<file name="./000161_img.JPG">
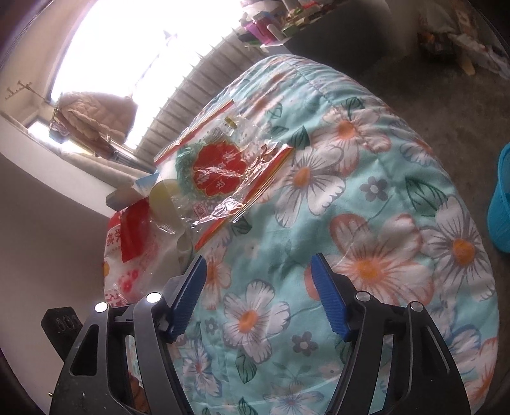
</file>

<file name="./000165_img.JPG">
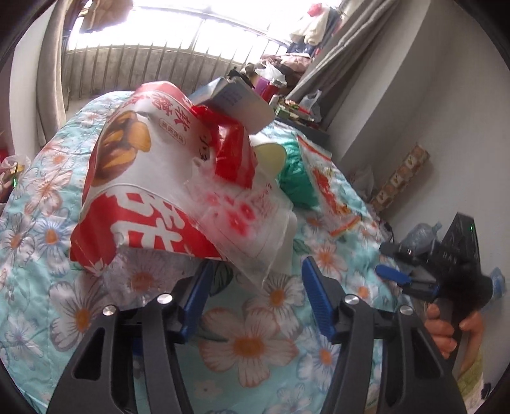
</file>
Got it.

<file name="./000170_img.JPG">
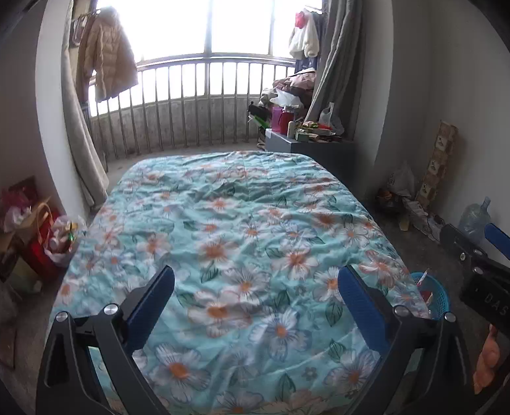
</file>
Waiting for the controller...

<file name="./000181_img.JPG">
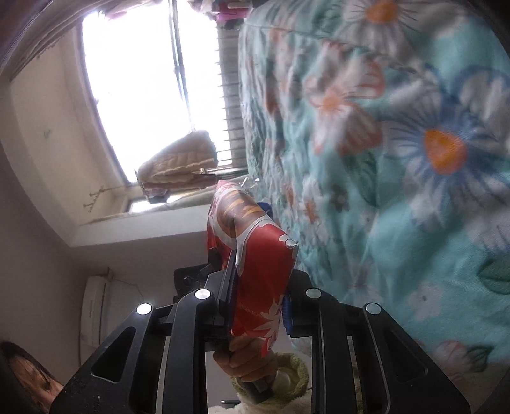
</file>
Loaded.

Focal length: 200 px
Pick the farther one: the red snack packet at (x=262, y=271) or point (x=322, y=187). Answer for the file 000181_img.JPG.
Point (x=322, y=187)
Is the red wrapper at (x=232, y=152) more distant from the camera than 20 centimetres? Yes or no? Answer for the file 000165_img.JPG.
No
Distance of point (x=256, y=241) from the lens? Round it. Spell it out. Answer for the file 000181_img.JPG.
Nine centimetres
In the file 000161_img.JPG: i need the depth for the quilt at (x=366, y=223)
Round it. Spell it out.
Eleven centimetres
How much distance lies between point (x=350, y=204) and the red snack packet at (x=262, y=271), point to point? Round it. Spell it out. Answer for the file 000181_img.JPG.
Seven centimetres
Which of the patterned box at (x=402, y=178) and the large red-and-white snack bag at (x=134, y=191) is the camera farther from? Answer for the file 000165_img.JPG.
The patterned box
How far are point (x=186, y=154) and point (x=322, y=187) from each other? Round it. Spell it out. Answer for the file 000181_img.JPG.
Two hundred two centimetres
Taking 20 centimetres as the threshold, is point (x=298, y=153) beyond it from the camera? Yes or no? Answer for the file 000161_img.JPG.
No
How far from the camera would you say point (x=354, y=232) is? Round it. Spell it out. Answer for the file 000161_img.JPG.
Twelve centimetres
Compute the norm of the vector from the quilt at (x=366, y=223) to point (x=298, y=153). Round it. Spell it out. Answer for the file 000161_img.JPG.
Nine centimetres
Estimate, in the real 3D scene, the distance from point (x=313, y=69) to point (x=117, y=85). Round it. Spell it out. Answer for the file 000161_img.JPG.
Two hundred twenty-four centimetres
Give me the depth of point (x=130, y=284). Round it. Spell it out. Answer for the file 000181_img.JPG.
One hundred sixty-eight centimetres
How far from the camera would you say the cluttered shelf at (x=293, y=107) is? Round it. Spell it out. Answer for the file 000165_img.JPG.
One hundred twelve centimetres
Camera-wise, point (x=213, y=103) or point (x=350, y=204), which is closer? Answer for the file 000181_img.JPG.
Point (x=350, y=204)
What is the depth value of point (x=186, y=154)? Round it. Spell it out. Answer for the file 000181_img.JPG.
One hundred ninety-one centimetres
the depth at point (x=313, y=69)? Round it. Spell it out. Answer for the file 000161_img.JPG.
Twenty-two centimetres
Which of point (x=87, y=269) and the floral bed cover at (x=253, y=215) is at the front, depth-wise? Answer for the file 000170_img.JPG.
Point (x=87, y=269)
